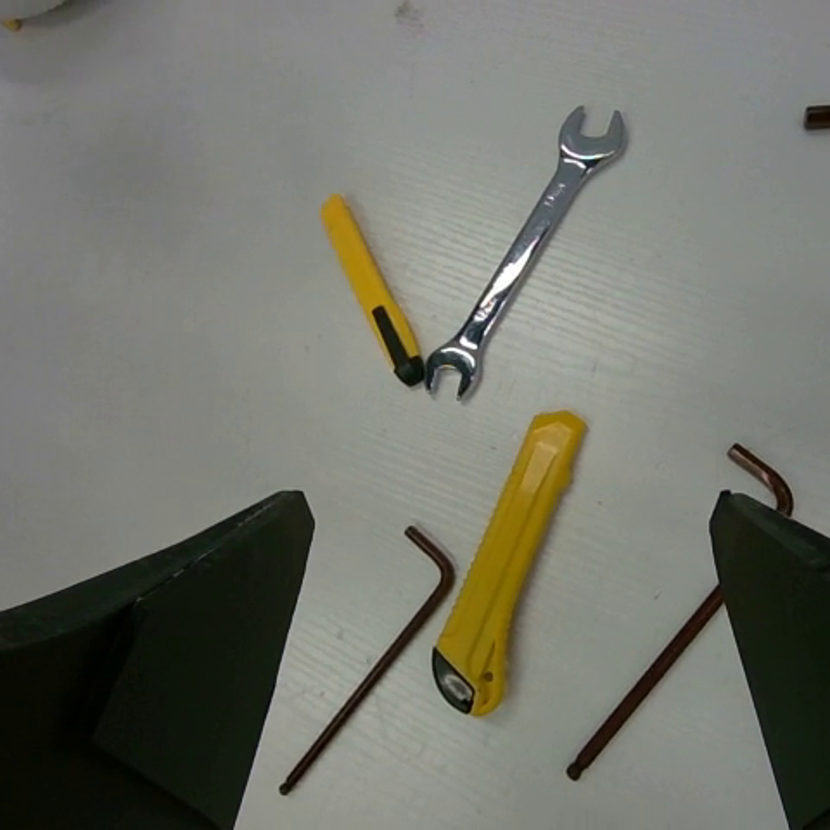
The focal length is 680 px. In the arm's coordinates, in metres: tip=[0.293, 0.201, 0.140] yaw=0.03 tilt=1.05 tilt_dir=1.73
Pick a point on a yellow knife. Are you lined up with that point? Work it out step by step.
Yellow knife: pixel (471, 649)
Where the gripper would land if lowered vertically: (585, 520)
Gap right in the picture ≈ -0.046 m
Gap up in the picture ≈ -0.051 m
Picture right, in the arm's axes = (cos(yaw), sin(yaw)) = (cos(0.03), sin(0.03)) = (1.000, 0.030)
Picture up, in the arm's axes = (-sin(yaw), cos(yaw)) = (-0.030, 1.000)
Move = gap right · picture right + gap up · picture up = -0.046 · (1.000, 0.030) + (-0.051) · (-0.030, 1.000) = (-0.044, -0.052) m
Goal = tip + move = (0.293, 0.201) + (-0.044, -0.052) = (0.249, 0.149) m
Length of the move = √((-0.044)² + (-0.052)²) = 0.068 m
Lined up (within 0.02 m)? 0.068 ≥ 0.02, so no
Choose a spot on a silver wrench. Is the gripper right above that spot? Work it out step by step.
Silver wrench: pixel (583, 154)
Where the gripper would land if lowered vertically: (585, 520)
Gap right in the picture ≈ 0.004 m
Gap up in the picture ≈ 0.160 m
Picture right, in the arm's axes = (cos(yaw), sin(yaw)) = (cos(0.03), sin(0.03)) = (1.000, 0.030)
Picture up, in the arm's axes = (-sin(yaw), cos(yaw)) = (-0.030, 1.000)
Move = gap right · picture right + gap up · picture up = 0.004 · (1.000, 0.030) + 0.160 · (-0.030, 1.000) = (-0.001, 0.160) m
Goal = tip + move = (0.293, 0.201) + (-0.001, 0.160) = (0.292, 0.361) m
Length of the move = √((-0.001)² + 0.160²) = 0.160 m
Lined up (within 0.02 m)? 0.160 ≥ 0.02, so no
